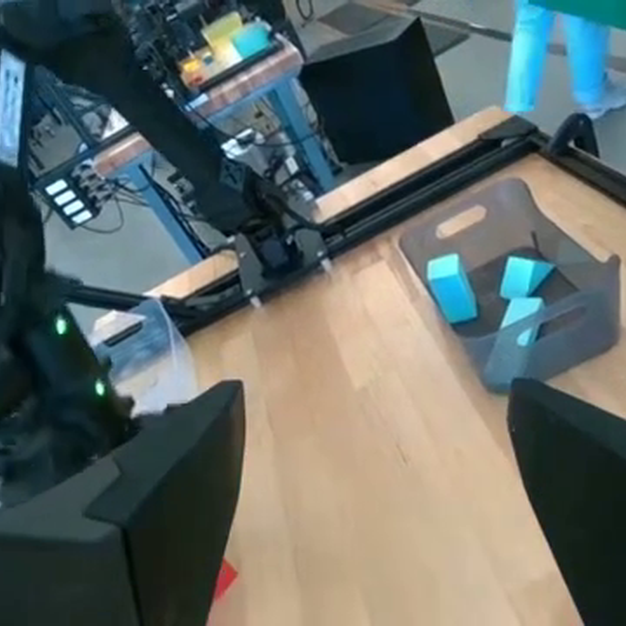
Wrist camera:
Q1. What is the fingertip distance to the block at (447,280)? A rough figure will do. Tell me briefly.
A1. It measures 17 inches.

